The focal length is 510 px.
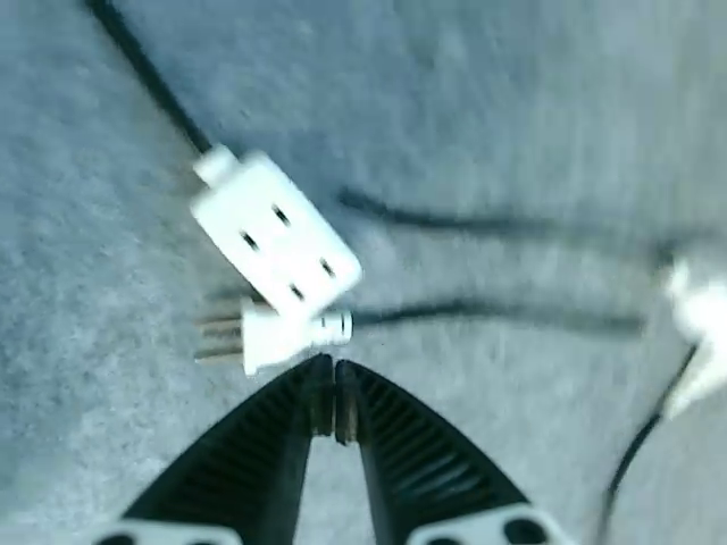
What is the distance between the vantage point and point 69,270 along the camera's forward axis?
0.559ft

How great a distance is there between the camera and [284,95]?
0.177m

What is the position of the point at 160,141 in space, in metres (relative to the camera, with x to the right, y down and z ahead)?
(-0.065, -0.041, 0.169)

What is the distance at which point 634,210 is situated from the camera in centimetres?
24.6

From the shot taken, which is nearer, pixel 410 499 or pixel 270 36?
pixel 410 499

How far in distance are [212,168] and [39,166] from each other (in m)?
0.052

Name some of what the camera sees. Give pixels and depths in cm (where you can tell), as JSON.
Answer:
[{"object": "white outlet block", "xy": [278, 233]}, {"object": "loose plug", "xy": [267, 334]}, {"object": "grey carpet", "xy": [511, 136], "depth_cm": 21.1}]

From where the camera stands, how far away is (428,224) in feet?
0.686

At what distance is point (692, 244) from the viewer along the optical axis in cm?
26.5

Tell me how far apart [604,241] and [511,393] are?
0.085 meters

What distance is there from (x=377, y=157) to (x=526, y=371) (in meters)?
0.130

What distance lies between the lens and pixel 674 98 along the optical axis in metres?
0.237

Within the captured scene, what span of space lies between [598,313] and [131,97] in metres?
0.224

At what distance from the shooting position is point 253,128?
17.6 cm

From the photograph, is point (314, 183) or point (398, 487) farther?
point (314, 183)

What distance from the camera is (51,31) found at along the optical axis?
151 millimetres

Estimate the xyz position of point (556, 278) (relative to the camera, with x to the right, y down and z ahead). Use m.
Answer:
(0.091, 0.005, 0.240)

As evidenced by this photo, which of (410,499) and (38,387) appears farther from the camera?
(38,387)
